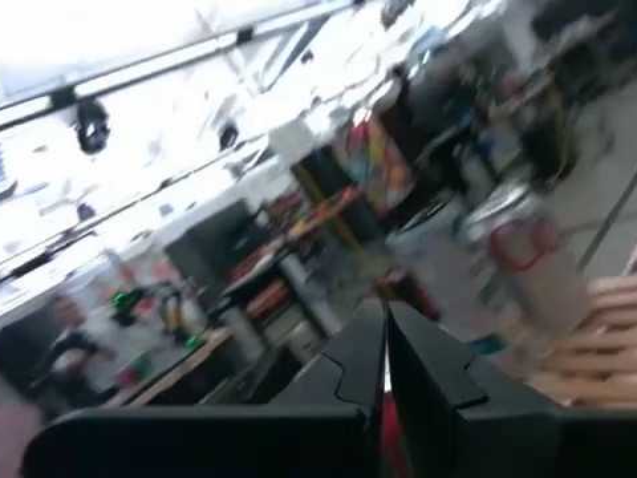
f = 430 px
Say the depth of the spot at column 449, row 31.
From where the picture was taken, the spot at column 449, row 31 is about 4.392 meters away.
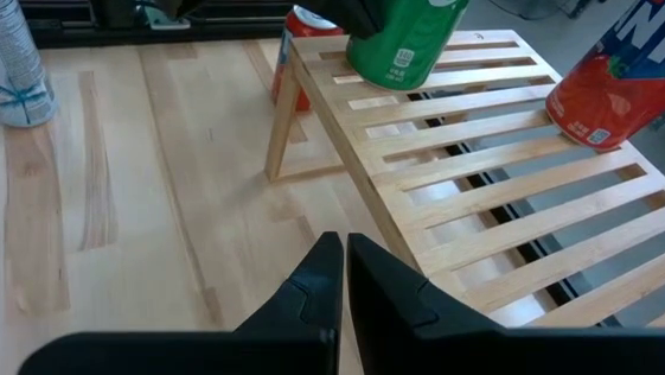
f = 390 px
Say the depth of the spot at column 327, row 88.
From where the picture was taken, the spot at column 327, row 88 is about 0.273 meters away.
